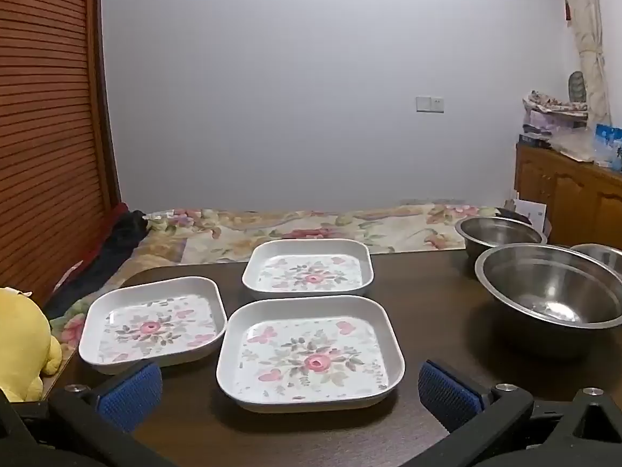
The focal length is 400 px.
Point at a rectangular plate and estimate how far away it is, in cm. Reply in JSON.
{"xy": [326, 352], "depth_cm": 35.7}
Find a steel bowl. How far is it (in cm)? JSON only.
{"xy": [621, 263], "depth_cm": 41.2}
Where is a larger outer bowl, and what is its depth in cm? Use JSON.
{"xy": [556, 296], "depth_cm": 38.6}
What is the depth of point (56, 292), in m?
0.922
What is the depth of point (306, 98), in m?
2.061
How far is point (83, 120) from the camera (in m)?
1.123
